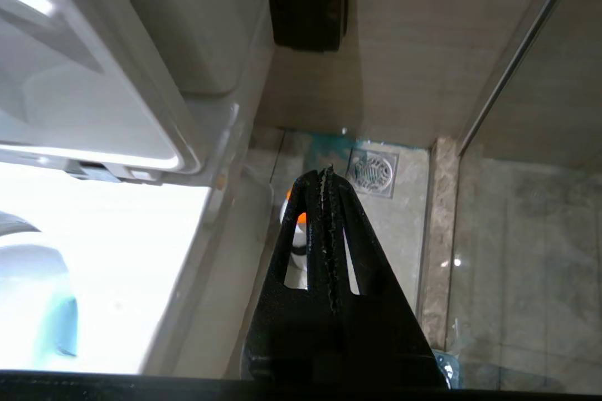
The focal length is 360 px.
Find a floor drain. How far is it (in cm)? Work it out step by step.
Location: (372, 172)
Endpoints: (347, 168), (394, 175)
Apparent span = √((394 - 347)² + (175 - 168)²) = 48 px
Physical span ≈ 9.6 cm
Distance = focal length × physical span / apparent span = 360 × 9.6 / 48 = 72.0 cm
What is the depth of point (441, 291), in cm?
60.4
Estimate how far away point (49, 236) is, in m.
0.33
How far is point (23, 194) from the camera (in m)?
0.35
